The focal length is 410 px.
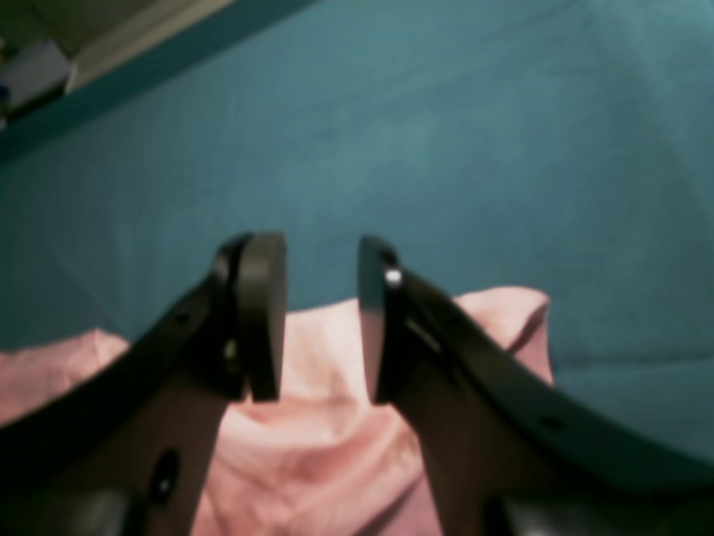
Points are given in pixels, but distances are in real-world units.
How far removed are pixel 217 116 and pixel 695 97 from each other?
368 mm

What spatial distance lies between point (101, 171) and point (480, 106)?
1.314 ft

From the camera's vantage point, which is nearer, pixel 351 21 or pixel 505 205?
pixel 505 205

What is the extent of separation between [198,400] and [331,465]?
184 mm

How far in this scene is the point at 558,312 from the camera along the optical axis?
0.770 ft

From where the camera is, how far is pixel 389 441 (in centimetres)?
22.9

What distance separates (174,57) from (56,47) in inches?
11.99

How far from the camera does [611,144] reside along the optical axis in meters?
0.26

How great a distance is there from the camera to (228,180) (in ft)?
1.17

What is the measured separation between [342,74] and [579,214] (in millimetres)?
224

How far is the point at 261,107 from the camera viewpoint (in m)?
0.38

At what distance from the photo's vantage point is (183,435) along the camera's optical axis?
0.07 metres

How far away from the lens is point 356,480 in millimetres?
225

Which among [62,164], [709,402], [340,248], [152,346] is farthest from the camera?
[62,164]

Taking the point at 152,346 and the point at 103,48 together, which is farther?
the point at 103,48

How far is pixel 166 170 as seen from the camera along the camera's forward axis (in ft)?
1.29

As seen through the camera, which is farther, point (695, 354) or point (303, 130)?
point (303, 130)

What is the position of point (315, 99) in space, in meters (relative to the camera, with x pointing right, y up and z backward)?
(-0.037, 0.148, -0.356)

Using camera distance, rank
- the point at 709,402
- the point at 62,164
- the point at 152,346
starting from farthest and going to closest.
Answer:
the point at 62,164 → the point at 709,402 → the point at 152,346

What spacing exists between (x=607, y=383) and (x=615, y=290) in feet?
0.16

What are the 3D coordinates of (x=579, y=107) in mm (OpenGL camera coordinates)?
(142, 103, -275)

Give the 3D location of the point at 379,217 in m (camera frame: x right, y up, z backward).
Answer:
(0.015, 0.036, -0.291)

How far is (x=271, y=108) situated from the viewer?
0.37 metres
